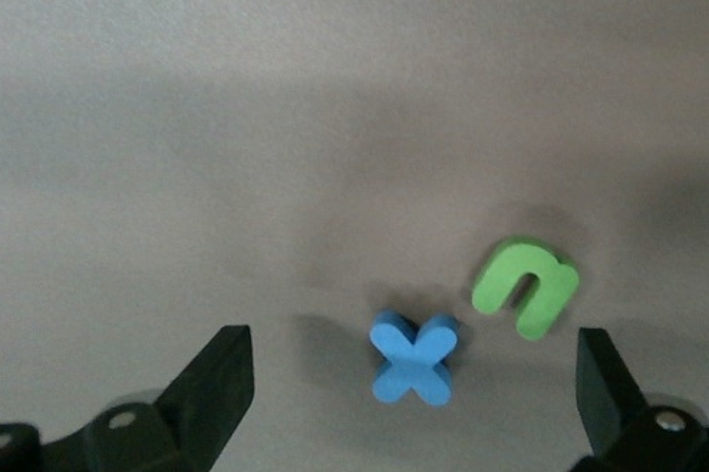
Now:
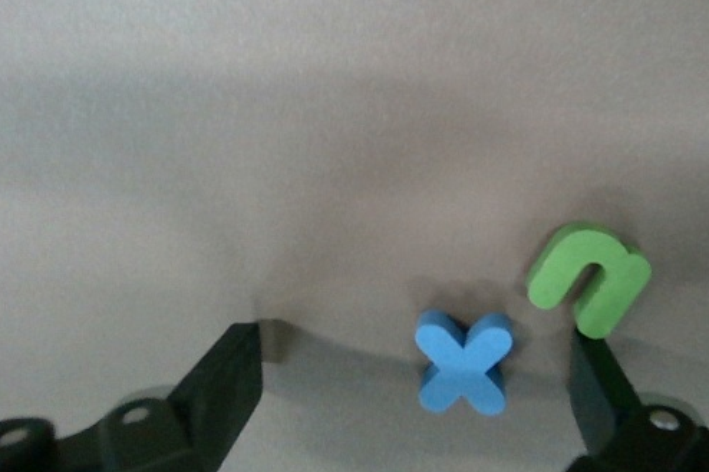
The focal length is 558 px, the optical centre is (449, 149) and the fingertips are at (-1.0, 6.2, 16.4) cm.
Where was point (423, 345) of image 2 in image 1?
[378, 342]
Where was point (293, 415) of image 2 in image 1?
[259, 405]
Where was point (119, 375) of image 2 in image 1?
[111, 370]
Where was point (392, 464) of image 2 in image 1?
[349, 450]
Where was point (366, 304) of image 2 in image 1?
[328, 304]
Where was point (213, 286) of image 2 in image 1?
[204, 284]
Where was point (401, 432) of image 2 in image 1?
[357, 421]
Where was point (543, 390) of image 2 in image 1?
[485, 384]
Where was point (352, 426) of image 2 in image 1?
[312, 416]
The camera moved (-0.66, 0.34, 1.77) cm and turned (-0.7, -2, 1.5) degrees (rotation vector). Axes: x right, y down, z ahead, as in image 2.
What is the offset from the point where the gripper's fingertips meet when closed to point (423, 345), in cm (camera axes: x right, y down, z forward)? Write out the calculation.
Same point in image 1: (378, 342)
Lens distortion: small
Without the rotation = (378, 342) rotated by (0.7, 2, -1.5) degrees = (403, 335)
Shift in x = 403 - 423 = -20 px
Pixels from centre = 403 - 449 = -46 px
Depth = (focal length * move right - pixels from centre * move ahead) / shift = (558 * (-0.66) - (-46) * 1.77) / (-20) = (-368.28 - (-81.42)) / (-20) = -286.86 / (-20) = 14.3 cm
Right of the camera = (x - centre x) * depth / focal length = (423 - 449) * 14.3 / 558 = -0.7 cm
Down from the camera = (y - centre y) * depth / focal length = (345 - 149) * 14.3 / 558 = 5.0 cm
Offset = (right, down, depth) - fingertips = (-0.7, 5.0, 14.3) - (-1.0, 6.2, 16.4) = (0.3, -1.2, -2.1) cm
Between the fingers? maybe
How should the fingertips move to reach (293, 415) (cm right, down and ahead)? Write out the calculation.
Same point in image 1: (259, 405)
Lens distortion: small
Without the rotation = (259, 405) rotated by (0.7, 2, -1.5) degrees = (288, 399)
Shift in y = 399 - 415 = -16 px
Pixels from centre = 399 - 149 = 250 px
Depth = (focal length * move down - pixels from centre * move ahead) / shift = (558 * 0.34 - 250 * 1.77) / (-16) = (189.72 - 442.5) / (-16) = -252.78 / (-16) = 15.8 cm
Right of the camera = (x - centre x) * depth / focal length = (293 - 449) * 15.8 / 558 = -4.4 cm
Down from the camera = (y - centre y) * depth / focal length = (415 - 149) * 15.8 / 558 = 7.5 cm
Offset = (right, down, depth) - fingertips = (-4.4, 7.5, 15.8) - (-1.0, 6.2, 16.4) = (-3.4, 1.3, -0.6) cm
Between the fingers? maybe
